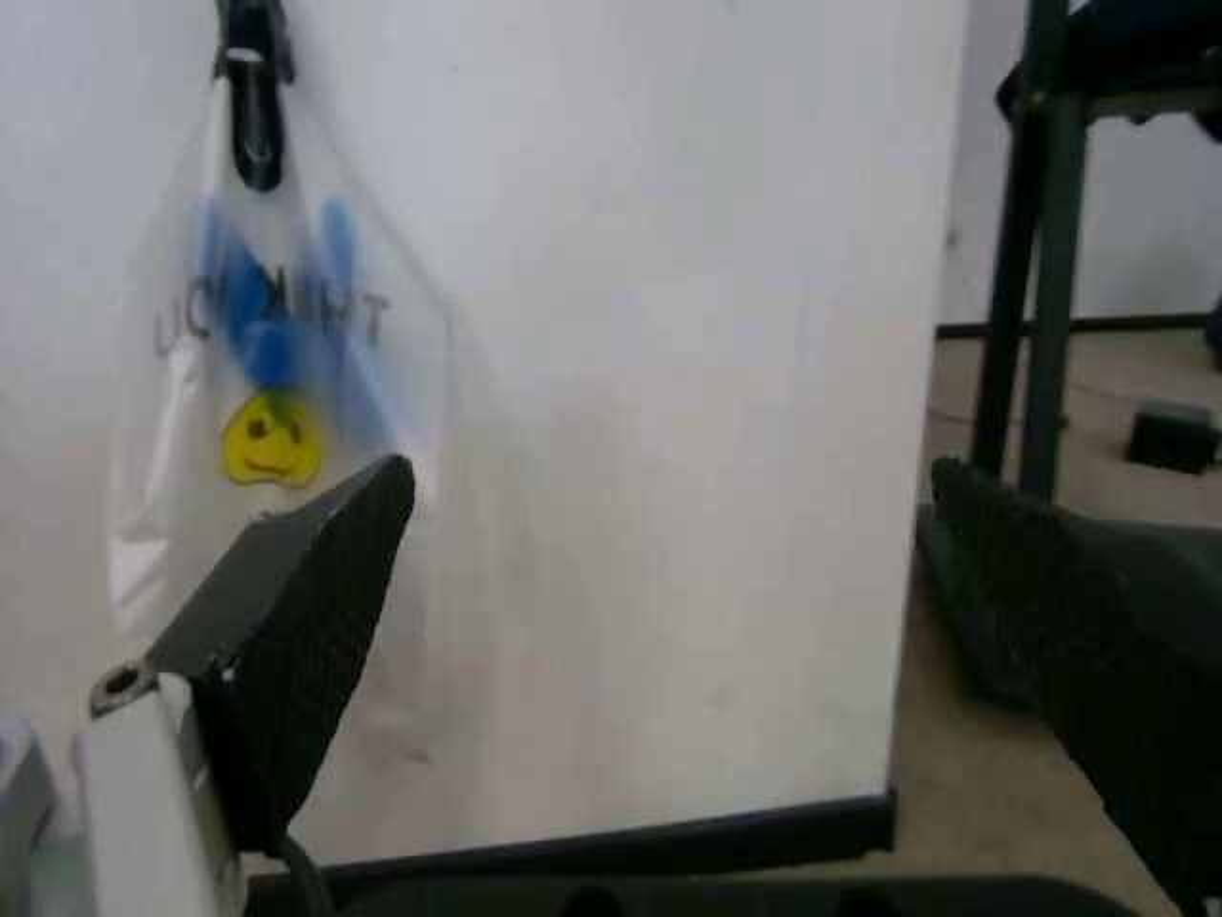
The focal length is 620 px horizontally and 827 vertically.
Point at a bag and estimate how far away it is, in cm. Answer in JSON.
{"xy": [287, 335], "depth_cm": 46.5}
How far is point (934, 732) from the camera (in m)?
0.790
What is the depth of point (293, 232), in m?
0.453
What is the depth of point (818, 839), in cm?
63.2
